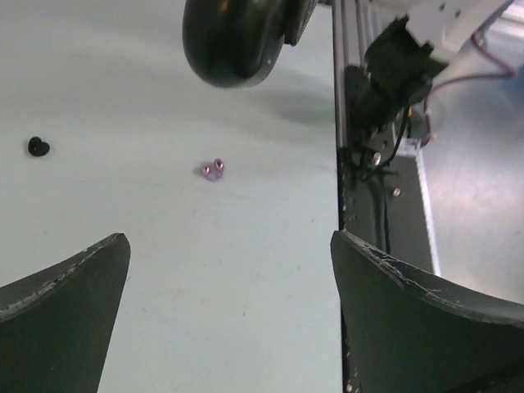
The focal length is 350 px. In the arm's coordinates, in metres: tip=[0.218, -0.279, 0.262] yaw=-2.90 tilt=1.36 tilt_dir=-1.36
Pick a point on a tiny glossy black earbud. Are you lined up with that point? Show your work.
Tiny glossy black earbud: pixel (38, 146)
Going straight down, the gripper lands at: (195, 326)
Error right in the picture ≈ -0.200 m
Error up in the picture ≈ 0.199 m
Picture right, in the arm's axes = (cos(yaw), sin(yaw)) = (cos(-2.90), sin(-2.90)) = (-0.971, -0.239)
Picture up, in the arm's axes = (-sin(yaw), cos(yaw)) = (0.239, -0.971)
Move = error right × picture right + error up × picture up = -0.200 × (-0.971, -0.239) + 0.199 × (0.239, -0.971) = (0.242, -0.145) m
Goal = tip + move = (0.218, -0.279) + (0.242, -0.145) = (0.460, -0.424) m
Length of the move = √(0.242² + (-0.145)²) = 0.282 m
Lined up (within 0.02 m)? 0.282 ≥ 0.02, so no
